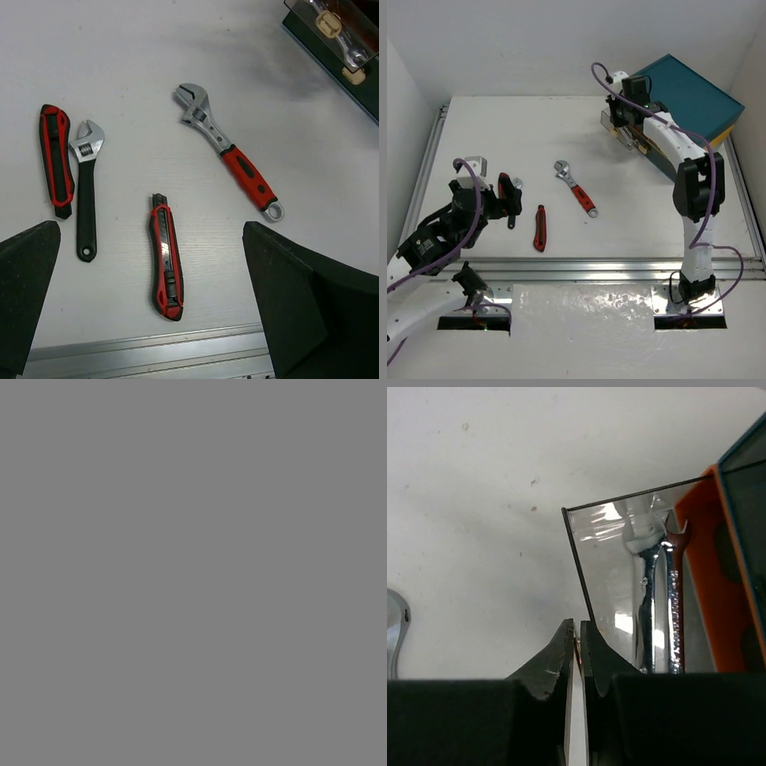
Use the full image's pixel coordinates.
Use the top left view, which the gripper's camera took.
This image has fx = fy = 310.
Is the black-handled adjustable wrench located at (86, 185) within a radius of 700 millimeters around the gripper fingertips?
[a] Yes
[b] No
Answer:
a
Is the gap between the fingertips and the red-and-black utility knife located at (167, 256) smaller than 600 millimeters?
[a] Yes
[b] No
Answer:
a
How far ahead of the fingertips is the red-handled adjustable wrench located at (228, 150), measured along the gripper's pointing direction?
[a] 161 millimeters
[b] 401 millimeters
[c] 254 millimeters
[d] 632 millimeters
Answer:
c
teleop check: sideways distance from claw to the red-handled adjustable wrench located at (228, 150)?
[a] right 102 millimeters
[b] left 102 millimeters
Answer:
a
